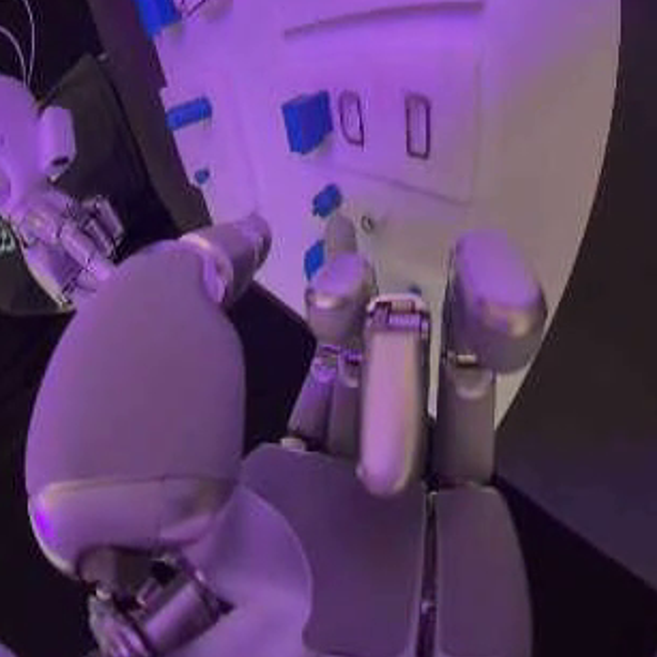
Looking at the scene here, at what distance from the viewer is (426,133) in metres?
0.116

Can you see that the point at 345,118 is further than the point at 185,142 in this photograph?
No

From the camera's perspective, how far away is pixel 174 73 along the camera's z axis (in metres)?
0.215

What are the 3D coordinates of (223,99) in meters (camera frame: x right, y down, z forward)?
(-0.079, -0.144, 0.191)

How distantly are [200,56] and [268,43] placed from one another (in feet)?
0.299

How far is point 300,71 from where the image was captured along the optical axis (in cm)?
13.8

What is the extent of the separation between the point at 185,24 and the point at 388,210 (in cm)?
21.3

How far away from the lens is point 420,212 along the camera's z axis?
15.0 cm

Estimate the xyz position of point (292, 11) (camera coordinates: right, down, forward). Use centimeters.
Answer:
(-1.3, -13.0, 11.4)

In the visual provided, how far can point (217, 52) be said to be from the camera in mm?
167

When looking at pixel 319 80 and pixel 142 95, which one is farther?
pixel 142 95

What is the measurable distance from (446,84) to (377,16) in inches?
1.53

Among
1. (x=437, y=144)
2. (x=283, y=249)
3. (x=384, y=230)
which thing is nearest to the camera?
(x=437, y=144)

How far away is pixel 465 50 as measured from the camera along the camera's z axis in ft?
0.287

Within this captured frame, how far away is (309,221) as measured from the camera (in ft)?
0.705

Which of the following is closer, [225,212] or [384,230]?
[384,230]

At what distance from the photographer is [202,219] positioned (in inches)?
13.57

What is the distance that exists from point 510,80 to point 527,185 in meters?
0.035

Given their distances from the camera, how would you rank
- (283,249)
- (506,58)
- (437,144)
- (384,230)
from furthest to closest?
(283,249) → (384,230) → (437,144) → (506,58)

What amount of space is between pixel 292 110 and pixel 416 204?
7.5 cm

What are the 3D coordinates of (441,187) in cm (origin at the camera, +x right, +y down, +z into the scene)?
(5.5, -5.1, 12.8)

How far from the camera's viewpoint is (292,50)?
133 millimetres

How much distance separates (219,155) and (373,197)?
0.160 m
